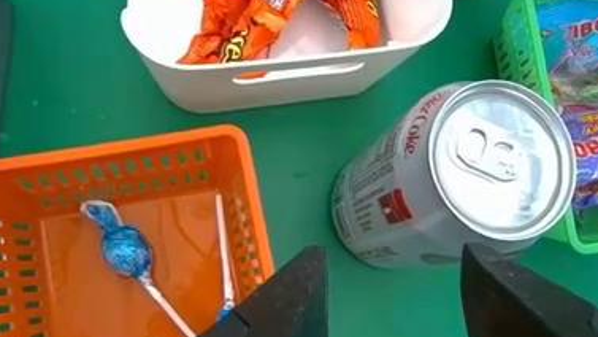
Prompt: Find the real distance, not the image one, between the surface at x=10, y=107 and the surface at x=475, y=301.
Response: About 25.0 cm.

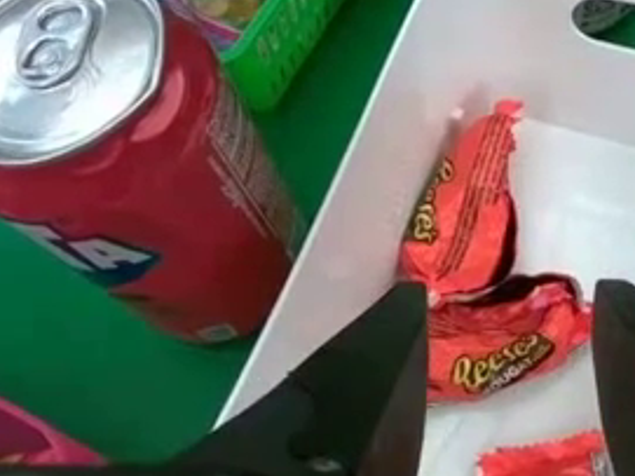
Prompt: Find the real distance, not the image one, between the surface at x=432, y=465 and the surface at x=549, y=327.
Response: About 5.6 cm.

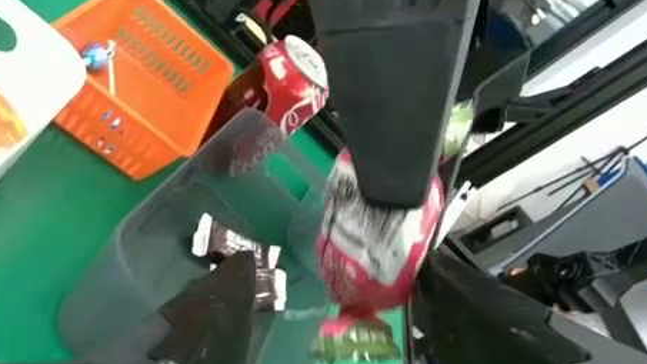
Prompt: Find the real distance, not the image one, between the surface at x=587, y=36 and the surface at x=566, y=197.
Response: About 103.4 cm.

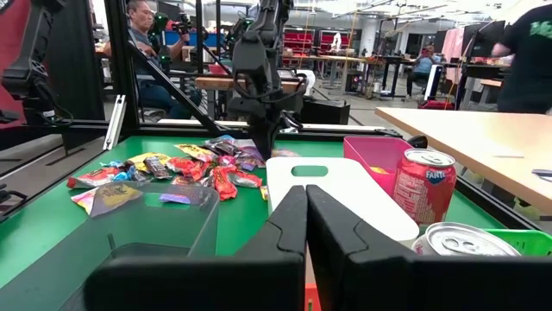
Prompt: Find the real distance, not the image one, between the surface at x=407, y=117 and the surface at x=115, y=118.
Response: About 92.5 cm.

